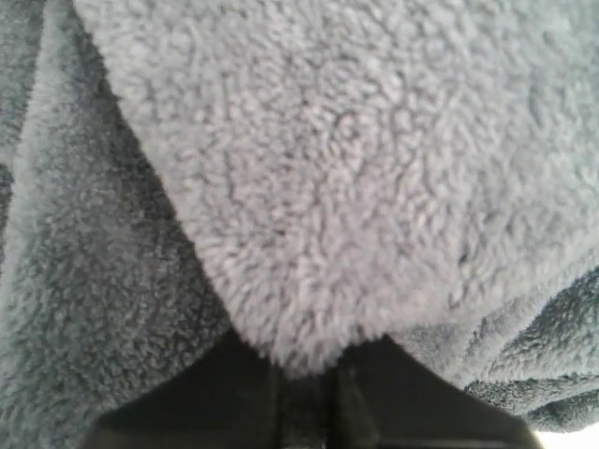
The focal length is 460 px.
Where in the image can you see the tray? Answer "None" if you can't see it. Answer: None
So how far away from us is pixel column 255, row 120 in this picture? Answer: 8.2 cm.
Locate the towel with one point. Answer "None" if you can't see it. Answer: column 309, row 187
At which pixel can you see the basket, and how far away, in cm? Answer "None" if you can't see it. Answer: None
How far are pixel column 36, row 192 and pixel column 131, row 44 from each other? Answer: 4.6 cm.
